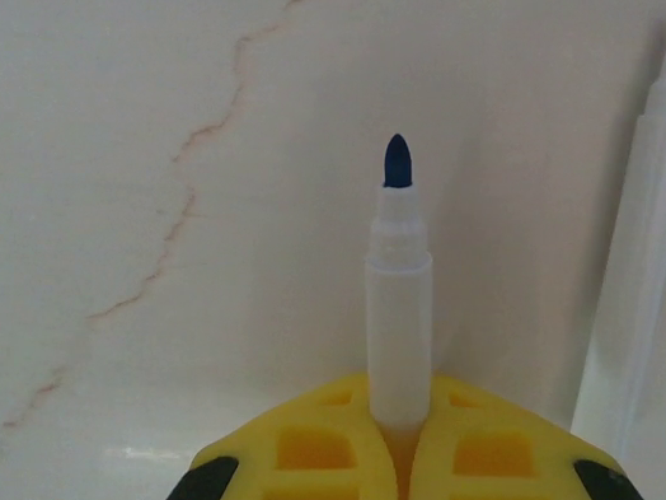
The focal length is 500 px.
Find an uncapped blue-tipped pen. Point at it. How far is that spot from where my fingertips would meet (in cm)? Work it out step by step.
Where the fingertips would meet: pixel (405, 402), depth ≈ 9.4 cm
Uncapped blue-tipped pen: pixel (400, 288), depth ≈ 6.9 cm
Ahead = object depth − fingertip depth = 6.9 − 9.4 = -2.5 cm
Right of the fingertips ≈ -0.1 cm
Down from the fingertips ≈ -2.5 cm
Total distance = √(ahead² + right² + down²) = √((-2.5)² + (-0.1)² + (-2.5)²) = 3.5 cm
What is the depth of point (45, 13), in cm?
8.0
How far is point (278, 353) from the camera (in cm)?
9.2
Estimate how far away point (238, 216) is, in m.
0.09
